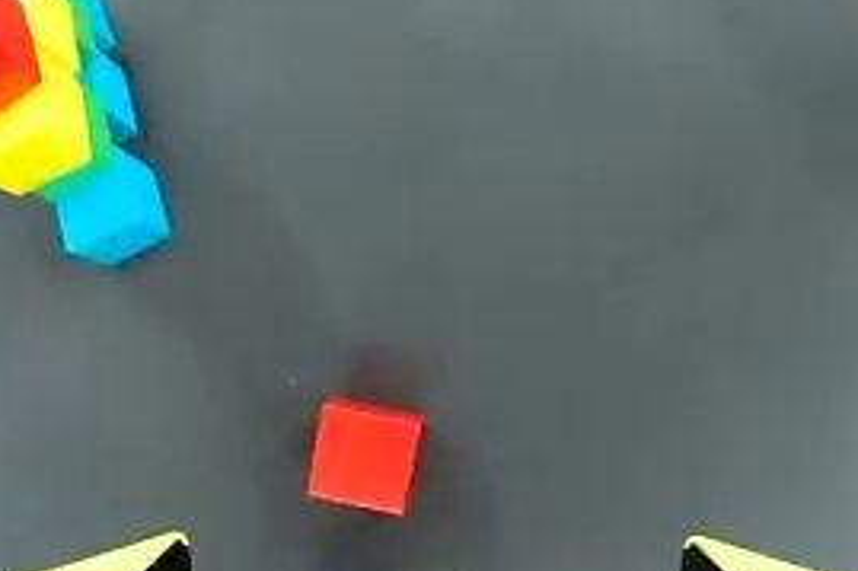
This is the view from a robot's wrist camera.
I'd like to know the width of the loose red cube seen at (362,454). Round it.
approx. 3 centimeters
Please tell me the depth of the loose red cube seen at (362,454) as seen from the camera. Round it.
approx. 20 centimeters
